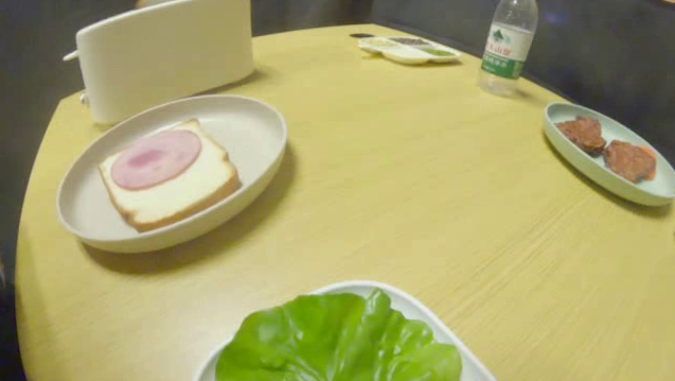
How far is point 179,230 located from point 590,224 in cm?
33.3

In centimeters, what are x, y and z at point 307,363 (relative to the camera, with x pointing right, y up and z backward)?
(-1.6, -9.0, -14.2)

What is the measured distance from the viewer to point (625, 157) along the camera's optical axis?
332 mm

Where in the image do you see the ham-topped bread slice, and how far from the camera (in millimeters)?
[169,174], 255 millimeters

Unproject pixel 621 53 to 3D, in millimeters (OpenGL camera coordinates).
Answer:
(488, 337, -432)

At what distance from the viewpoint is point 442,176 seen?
11.64 inches

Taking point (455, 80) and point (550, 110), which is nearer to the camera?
point (550, 110)

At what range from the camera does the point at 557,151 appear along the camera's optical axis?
13.98 inches

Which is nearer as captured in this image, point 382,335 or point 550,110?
point 382,335

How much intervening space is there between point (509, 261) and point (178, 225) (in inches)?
8.79

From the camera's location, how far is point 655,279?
20.3 centimetres

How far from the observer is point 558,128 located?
367 millimetres

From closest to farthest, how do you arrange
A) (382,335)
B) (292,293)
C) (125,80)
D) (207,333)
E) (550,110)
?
(382,335)
(207,333)
(292,293)
(125,80)
(550,110)

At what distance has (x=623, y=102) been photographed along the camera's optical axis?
474 mm

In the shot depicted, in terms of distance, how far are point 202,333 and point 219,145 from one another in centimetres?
17.8

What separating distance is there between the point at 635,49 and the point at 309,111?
58.4 centimetres

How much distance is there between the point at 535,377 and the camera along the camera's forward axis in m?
0.148

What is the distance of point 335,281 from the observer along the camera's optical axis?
20.7cm
